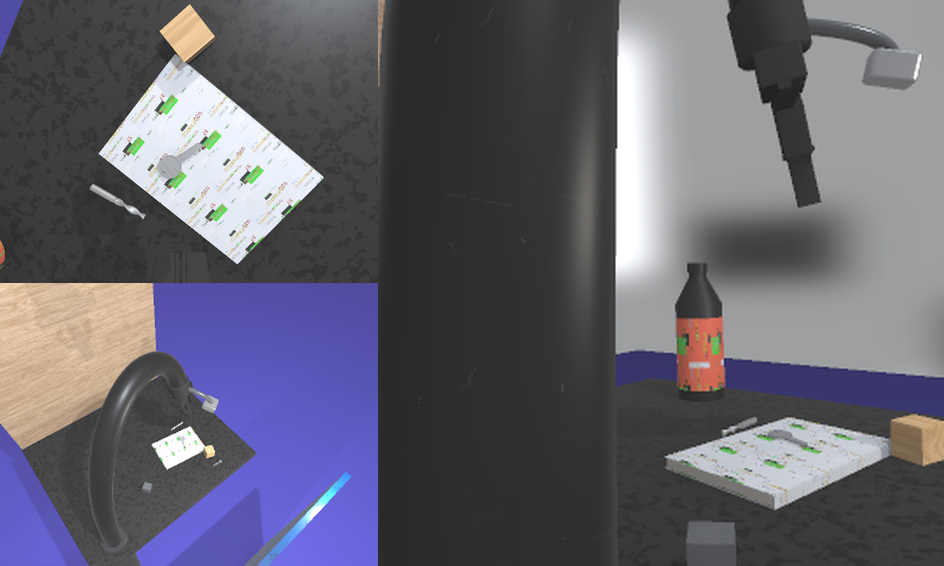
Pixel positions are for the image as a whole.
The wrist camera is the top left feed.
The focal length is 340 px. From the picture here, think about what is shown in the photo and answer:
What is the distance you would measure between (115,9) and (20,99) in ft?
0.462

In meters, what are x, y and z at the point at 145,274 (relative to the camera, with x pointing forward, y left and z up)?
(0.395, 0.051, -0.155)

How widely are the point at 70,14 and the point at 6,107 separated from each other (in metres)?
0.124

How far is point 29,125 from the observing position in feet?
1.213

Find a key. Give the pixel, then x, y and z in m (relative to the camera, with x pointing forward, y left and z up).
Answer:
(175, 163), at (0.346, 0.013, -0.022)

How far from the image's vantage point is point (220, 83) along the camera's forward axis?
0.338m

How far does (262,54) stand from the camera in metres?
0.327

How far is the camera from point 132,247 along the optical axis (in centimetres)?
38.9

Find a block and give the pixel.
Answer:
[188, 35]

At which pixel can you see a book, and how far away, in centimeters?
[220,173], 34.7 centimeters

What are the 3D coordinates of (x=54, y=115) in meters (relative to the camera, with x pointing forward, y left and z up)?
(0.364, 0.144, 0.028)

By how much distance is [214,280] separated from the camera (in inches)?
15.24

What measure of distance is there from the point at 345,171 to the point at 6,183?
14.61 inches

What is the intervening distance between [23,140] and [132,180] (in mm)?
131

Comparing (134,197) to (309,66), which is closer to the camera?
(309,66)

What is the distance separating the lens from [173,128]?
0.342m

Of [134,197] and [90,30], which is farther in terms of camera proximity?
[134,197]

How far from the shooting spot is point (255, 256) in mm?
375

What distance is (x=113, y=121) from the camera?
0.358m
